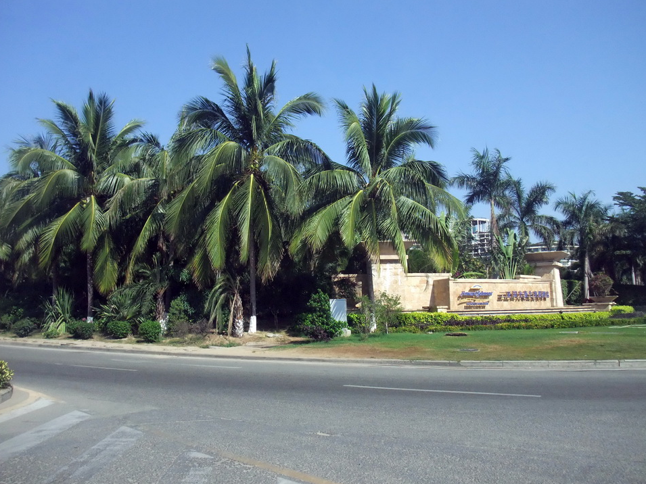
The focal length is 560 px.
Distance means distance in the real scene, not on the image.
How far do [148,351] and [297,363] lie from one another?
22.7ft

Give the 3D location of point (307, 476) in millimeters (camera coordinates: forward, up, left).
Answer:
(5728, -2416, 160)

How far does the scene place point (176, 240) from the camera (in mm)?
23463

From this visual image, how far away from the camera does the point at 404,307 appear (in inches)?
1098

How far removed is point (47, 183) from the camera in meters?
23.4

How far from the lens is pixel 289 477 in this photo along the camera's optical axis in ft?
18.8

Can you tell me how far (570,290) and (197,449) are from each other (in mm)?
39724

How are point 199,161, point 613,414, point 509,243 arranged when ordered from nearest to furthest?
point 613,414, point 199,161, point 509,243

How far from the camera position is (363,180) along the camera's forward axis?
2244 cm

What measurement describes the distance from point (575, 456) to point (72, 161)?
988 inches

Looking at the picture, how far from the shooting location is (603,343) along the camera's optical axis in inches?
657

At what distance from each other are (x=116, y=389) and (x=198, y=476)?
20.8 feet

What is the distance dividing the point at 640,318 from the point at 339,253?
14.0 m

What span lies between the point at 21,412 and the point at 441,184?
17.8 meters

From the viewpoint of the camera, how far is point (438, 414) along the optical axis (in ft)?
27.6

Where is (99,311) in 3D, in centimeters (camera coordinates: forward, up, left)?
(2578, -326, 1038)

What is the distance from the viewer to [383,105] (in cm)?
2208

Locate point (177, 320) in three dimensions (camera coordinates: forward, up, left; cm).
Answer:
(2325, -327, 609)

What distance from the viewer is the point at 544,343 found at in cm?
1752

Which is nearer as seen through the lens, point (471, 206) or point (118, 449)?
point (118, 449)

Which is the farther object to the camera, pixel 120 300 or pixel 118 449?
pixel 120 300

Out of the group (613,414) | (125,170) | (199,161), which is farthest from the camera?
(125,170)
